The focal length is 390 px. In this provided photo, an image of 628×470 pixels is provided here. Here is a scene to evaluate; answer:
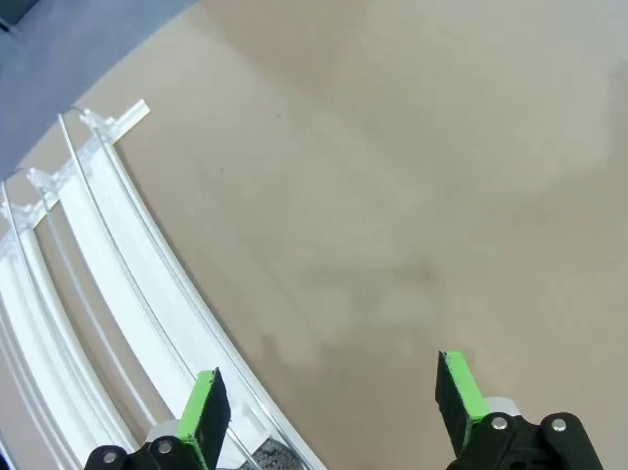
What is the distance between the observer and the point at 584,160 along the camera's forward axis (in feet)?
0.756

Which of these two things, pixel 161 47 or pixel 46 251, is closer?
pixel 46 251

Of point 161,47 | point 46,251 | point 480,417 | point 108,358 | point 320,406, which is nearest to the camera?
point 480,417

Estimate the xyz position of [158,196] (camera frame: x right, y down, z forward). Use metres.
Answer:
(-0.115, -0.029, 0.274)

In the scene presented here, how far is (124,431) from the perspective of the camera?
0.240 m

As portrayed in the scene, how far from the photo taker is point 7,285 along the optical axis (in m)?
0.277

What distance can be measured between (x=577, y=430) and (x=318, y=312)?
0.577ft

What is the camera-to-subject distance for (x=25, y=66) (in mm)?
1276

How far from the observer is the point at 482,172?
0.789 ft

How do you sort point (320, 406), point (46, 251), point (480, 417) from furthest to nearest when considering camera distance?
point (46, 251), point (320, 406), point (480, 417)

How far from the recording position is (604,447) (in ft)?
0.636

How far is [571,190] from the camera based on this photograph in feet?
0.751

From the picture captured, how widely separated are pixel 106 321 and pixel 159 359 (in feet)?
0.180

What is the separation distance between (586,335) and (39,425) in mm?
440

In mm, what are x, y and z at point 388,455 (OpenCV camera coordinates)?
(48, 141, 220)

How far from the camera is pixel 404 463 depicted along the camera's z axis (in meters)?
0.217

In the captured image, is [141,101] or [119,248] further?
[141,101]

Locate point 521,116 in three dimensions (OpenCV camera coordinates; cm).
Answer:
(14.7, -8.5, 24.2)

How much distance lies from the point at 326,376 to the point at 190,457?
0.494ft

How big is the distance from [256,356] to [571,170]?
0.825ft

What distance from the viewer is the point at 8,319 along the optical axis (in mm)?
273

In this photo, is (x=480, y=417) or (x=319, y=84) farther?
(x=319, y=84)

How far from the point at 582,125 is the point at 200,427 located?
30.2cm
